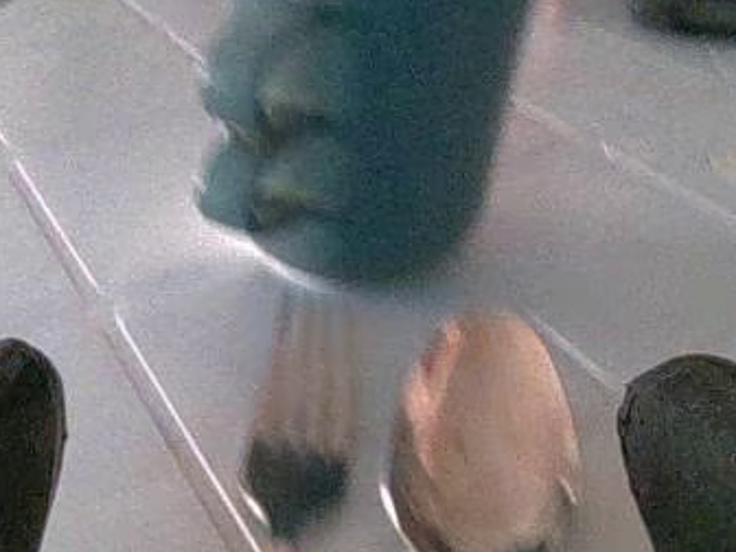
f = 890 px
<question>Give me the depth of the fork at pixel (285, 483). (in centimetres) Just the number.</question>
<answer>17.2</answer>
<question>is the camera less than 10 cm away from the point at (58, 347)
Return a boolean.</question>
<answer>False</answer>
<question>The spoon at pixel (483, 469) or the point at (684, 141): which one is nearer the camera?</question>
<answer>spoon at pixel (483, 469)</answer>
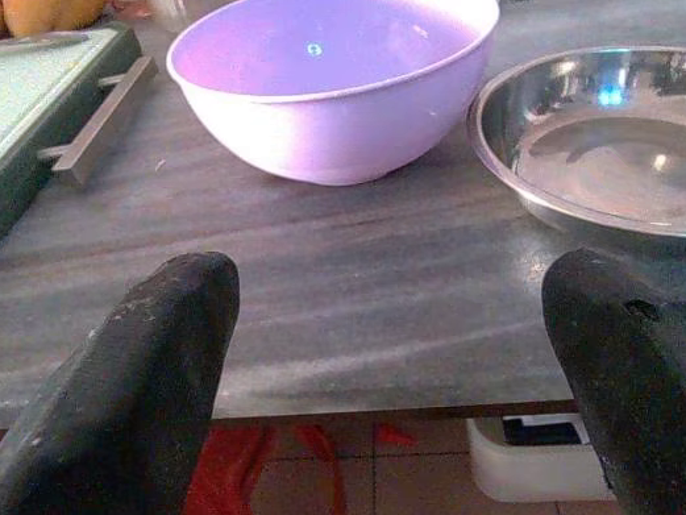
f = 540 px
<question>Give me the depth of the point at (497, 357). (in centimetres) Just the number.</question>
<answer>16.5</answer>
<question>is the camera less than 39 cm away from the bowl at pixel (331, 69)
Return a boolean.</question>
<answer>True</answer>
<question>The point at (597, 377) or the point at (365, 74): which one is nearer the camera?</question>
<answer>point at (597, 377)</answer>
